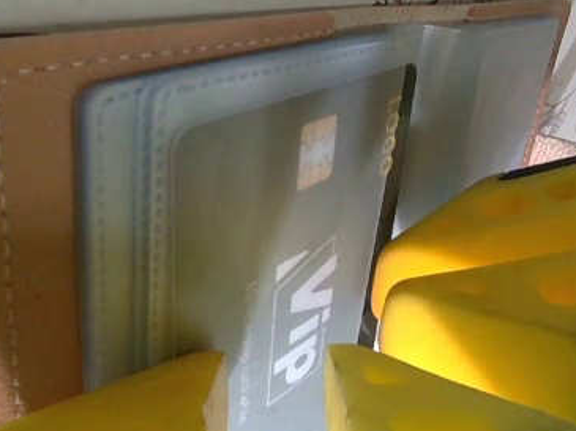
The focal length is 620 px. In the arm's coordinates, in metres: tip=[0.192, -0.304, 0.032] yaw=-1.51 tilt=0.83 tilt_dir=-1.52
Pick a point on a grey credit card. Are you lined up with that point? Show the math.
Grey credit card: at (278, 187)
Where the gripper would land if lowered straight down: (232, 348)
Error right in the image ≈ 0.012 m
Error up in the image ≈ 0.025 m
Image right, in the arm's axes = (cos(yaw), sin(yaw)) = (cos(-1.51), sin(-1.51)) = (0.061, -0.998)
Image up, in the arm's axes = (-sin(yaw), cos(yaw)) = (0.998, 0.061)
Move = error right × image right + error up × image up = 0.012 × (0.061, -0.998) + 0.025 × (0.998, 0.061) = (0.026, -0.010) m
New position = tip + move = (0.192, -0.304) + (0.026, -0.010) = (0.218, -0.314) m
Length of the move = √(0.026² + (-0.010)²) = 0.028 m
Lined up (within 0.02 m)? 0.028 ≥ 0.02, so no
